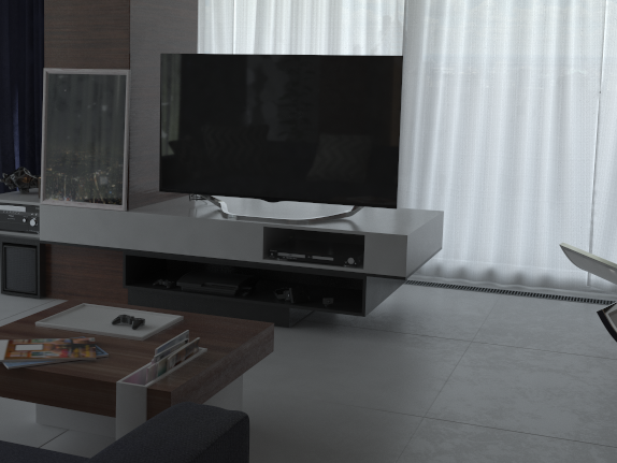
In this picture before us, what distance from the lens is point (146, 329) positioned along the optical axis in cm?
312

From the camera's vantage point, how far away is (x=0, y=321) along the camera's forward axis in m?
4.43

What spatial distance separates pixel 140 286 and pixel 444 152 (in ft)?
6.68

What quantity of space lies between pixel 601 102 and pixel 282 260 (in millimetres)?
2124

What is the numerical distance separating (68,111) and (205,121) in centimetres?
72

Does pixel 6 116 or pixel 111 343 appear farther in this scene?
pixel 6 116

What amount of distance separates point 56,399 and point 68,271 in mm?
2296

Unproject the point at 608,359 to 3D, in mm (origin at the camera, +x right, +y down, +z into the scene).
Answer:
(1289, 549, 4255)

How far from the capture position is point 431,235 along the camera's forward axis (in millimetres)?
4771

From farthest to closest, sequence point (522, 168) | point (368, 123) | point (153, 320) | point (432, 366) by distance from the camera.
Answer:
point (522, 168) → point (368, 123) → point (432, 366) → point (153, 320)

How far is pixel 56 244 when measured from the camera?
15.8ft

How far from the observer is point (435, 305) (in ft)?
16.8

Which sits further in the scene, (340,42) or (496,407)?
(340,42)

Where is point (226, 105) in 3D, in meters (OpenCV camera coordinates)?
(-0.40, -0.62, 4.63)

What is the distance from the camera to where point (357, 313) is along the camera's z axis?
4.35 meters

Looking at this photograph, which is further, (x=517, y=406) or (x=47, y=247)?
(x=47, y=247)

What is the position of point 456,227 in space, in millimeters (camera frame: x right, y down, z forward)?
(862, -28, 5685)

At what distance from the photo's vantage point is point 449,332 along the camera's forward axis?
181 inches

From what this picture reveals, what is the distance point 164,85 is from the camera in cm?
472

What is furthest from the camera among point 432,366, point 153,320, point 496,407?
point 432,366

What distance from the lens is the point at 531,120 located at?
552 cm

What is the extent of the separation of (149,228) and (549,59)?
247 centimetres

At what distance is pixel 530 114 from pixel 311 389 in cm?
257
